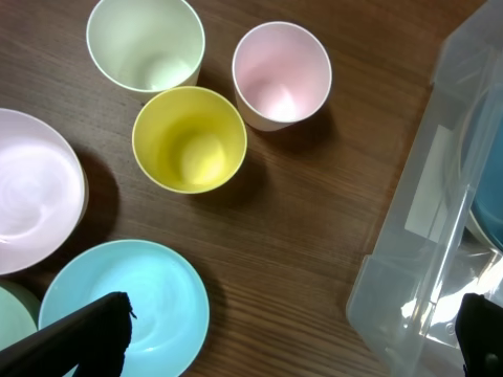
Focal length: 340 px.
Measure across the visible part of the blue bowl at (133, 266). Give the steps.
Real span ~ 12.1 cm
Edge pixels: (66, 266), (201, 344)
Span in pixels = sqrt((201 - 66)**2 + (344 - 266)**2) = 156 px
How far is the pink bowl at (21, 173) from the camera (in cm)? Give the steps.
Real span ~ 11.9 cm
Edge pixels: (23, 113), (23, 268)
Span in pixels = 268 - 113 = 155 px
Distance from the camera = focal length * real span / span in pixels = 340 * 11.9 / 155 = 26.1 cm
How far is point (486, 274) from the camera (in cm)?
38.2
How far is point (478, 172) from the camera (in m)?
0.229
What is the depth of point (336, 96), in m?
0.354
